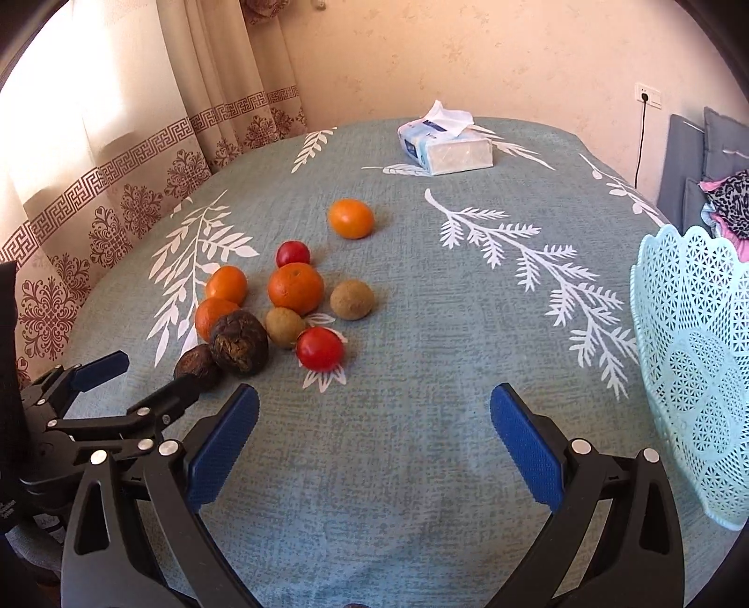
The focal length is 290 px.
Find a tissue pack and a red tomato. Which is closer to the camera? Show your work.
Tissue pack: pixel (438, 140), depth ≈ 29.6 cm
Red tomato: pixel (318, 347), depth ≈ 16.0 cm
Depths: 16.0 < 29.6
Answer: red tomato
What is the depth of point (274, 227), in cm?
31.0
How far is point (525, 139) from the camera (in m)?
0.380
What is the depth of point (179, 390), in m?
0.129
